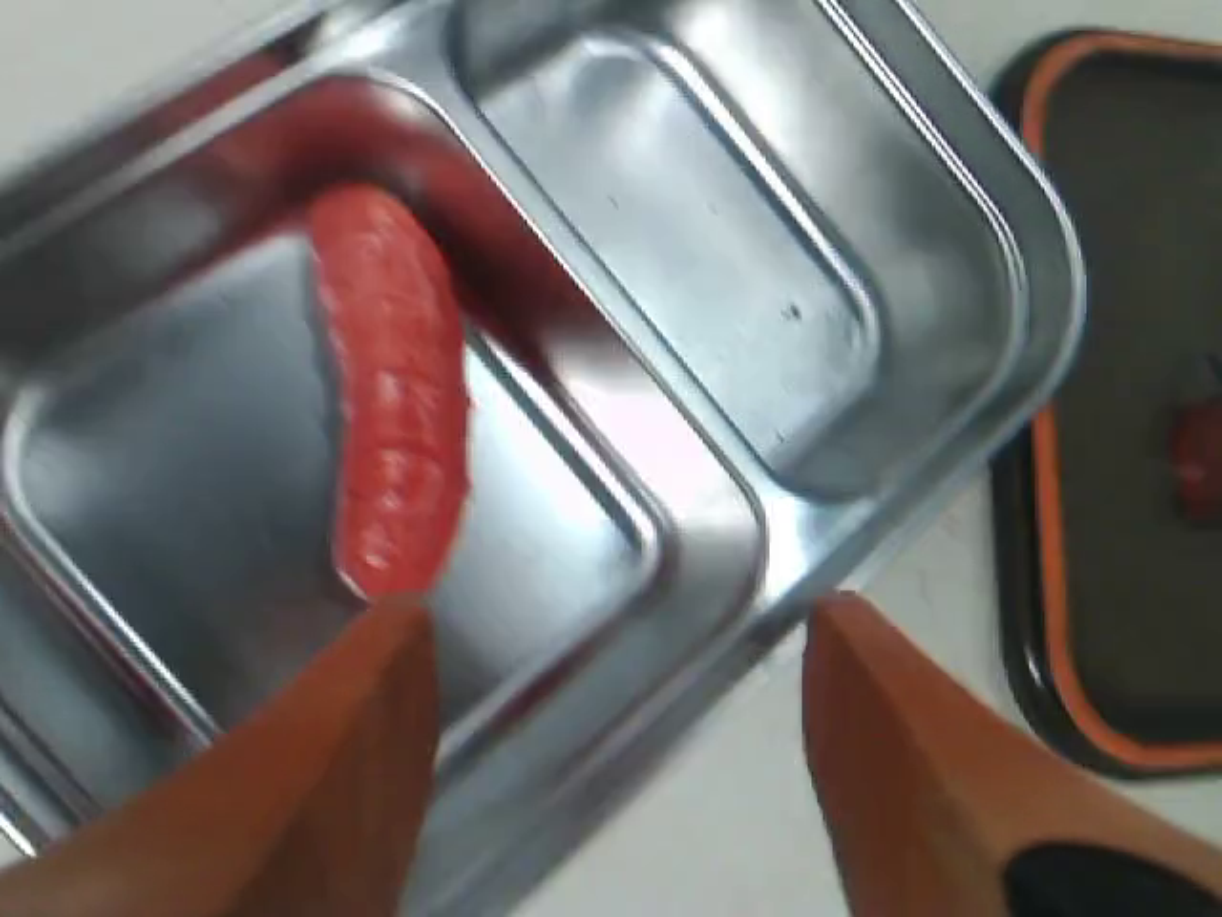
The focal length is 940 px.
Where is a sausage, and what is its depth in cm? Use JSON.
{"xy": [392, 316], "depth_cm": 19.6}
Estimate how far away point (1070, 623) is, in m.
0.255
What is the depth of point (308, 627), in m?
0.206
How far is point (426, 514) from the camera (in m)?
0.196
